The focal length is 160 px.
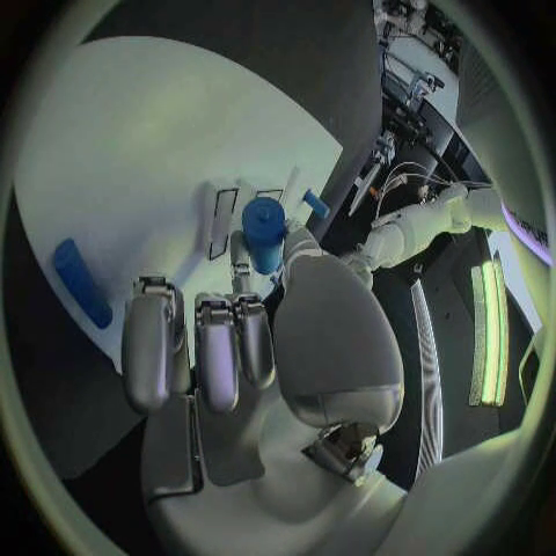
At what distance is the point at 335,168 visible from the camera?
28.9 centimetres

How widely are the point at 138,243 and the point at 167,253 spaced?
0.026 metres

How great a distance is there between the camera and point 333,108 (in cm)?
14.9

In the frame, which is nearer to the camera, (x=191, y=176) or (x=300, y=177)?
(x=191, y=176)

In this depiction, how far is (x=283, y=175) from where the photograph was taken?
162mm

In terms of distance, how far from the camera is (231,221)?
0.405 feet

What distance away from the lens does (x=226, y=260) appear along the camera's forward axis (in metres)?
0.176

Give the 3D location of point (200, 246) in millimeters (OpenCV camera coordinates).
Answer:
(-65, -22, 129)

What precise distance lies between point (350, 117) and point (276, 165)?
0.195m

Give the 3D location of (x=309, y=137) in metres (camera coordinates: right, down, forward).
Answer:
(0.042, -0.133, 0.153)

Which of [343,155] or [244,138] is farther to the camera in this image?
[343,155]

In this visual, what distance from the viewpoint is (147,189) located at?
0.065 metres

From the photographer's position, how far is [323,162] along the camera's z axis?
0.731 ft

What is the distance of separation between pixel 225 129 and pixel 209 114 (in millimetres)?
16

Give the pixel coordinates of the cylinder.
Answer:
(264, 232)

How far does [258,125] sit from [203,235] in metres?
0.085

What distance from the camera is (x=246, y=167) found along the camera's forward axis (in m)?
0.116

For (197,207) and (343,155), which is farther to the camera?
(343,155)
